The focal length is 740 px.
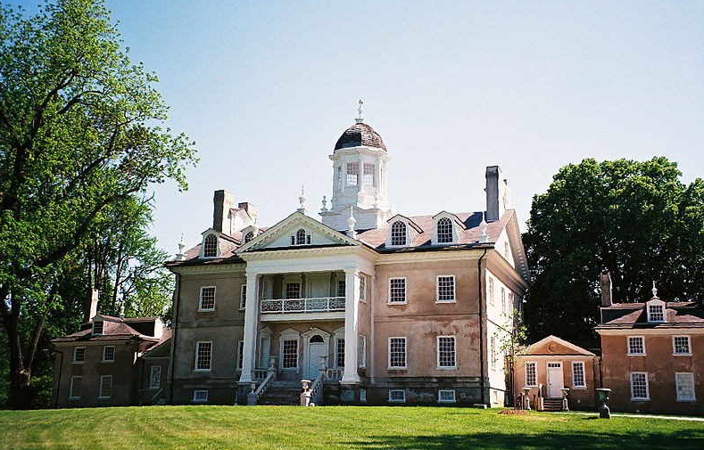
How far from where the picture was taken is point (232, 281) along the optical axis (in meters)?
39.0

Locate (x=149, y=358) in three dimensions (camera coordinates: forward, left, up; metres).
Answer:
(41.51, 11.30, -7.47)

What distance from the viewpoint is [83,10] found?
30.6 meters

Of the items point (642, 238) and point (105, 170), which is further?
point (642, 238)

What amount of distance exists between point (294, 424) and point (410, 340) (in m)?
16.0

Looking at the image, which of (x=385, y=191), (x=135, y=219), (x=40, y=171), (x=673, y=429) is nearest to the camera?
(x=673, y=429)

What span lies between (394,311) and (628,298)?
1767 cm

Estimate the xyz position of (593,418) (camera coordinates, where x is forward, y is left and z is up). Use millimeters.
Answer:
(24358, -7921, -6342)

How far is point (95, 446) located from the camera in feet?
51.8

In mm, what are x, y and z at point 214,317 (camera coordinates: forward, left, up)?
(38882, 7183, -4851)

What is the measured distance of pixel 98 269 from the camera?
49356 millimetres

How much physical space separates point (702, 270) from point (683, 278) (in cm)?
112

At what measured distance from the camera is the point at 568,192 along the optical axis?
4702 centimetres

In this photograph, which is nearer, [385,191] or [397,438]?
[397,438]

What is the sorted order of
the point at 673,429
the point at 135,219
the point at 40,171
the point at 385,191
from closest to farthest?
1. the point at 673,429
2. the point at 40,171
3. the point at 135,219
4. the point at 385,191

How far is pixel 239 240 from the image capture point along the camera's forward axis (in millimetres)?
42817

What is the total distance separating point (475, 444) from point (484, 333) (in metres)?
18.5

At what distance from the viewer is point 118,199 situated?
31.6 m

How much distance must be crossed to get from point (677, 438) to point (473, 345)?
638 inches

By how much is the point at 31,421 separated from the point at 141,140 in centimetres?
1427

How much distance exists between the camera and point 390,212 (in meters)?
41.0

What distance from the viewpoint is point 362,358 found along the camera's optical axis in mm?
34816

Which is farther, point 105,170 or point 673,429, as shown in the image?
point 105,170
